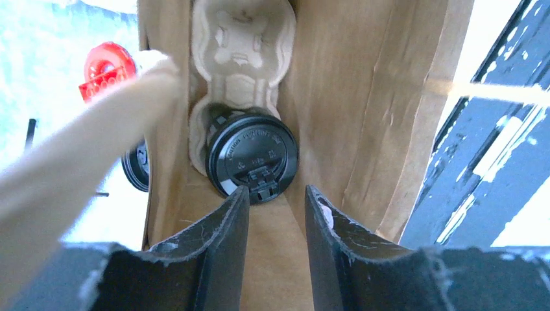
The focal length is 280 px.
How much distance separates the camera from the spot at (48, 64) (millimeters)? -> 451
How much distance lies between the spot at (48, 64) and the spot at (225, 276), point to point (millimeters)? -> 546
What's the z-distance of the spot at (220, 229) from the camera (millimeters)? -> 87
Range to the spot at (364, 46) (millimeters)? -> 162
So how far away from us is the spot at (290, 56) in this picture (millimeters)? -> 271
